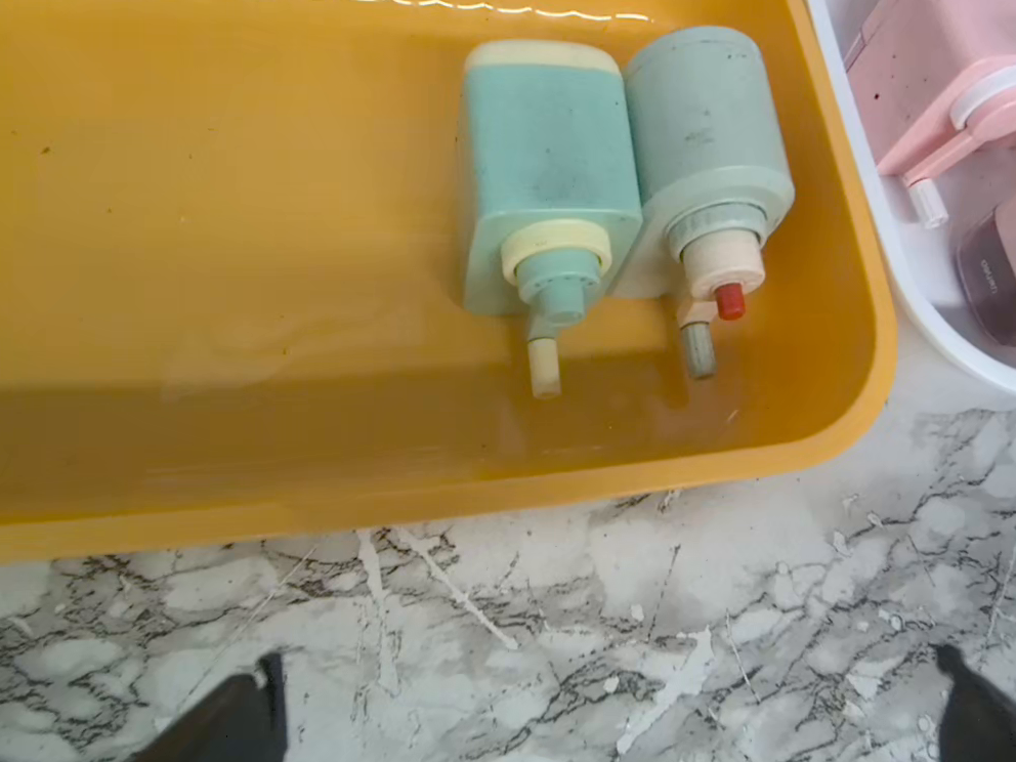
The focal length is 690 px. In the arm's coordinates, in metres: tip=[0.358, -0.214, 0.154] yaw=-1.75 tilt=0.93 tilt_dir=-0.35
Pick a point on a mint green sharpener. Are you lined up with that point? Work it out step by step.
Mint green sharpener: at (553, 217)
Spot straight below the gripper: (496, 682)
Gap right in the picture ~ 0.003 m
Gap up in the picture ~ 0.118 m
Picture right, in the arm's axes = (cos(yaw), sin(yaw)) = (cos(-1.75), sin(-1.75)) = (-0.178, -0.984)
Picture up, in the arm's axes = (-sin(yaw), cos(yaw)) = (0.984, -0.178)
Move = gap right * picture right + gap up * picture up = 0.003 * (-0.178, -0.984) + 0.118 * (0.984, -0.178) = (0.116, -0.024) m
Goal = tip + move = (0.358, -0.214) + (0.116, -0.024) = (0.474, -0.238) m
Distance to move = sqrt(0.116**2 + (-0.024)**2) = 0.118 m
Lined up (within 0.02 m)? 0.118 >= 0.02, so no
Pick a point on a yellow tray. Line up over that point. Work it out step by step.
Yellow tray: at (28, 282)
Spot straight below the gripper: (496, 682)
Gap right in the picture ~ -0.171 m
Gap up in the picture ~ 0.119 m
Picture right, in the arm's axes = (cos(yaw), sin(yaw)) = (cos(-1.75), sin(-1.75)) = (-0.178, -0.984)
Picture up, in the arm's axes = (-sin(yaw), cos(yaw)) = (0.984, -0.178)
Move = gap right * picture right + gap up * picture up = -0.171 * (-0.178, -0.984) + 0.119 * (0.984, -0.178) = (0.148, 0.147) m
Goal = tip + move = (0.358, -0.214) + (0.148, 0.147) = (0.506, -0.067) m
Distance to move = sqrt(0.148**2 + 0.147**2) = 0.209 m
Lined up before the move (within 0.02 m)? 0.209 >= 0.02, so no
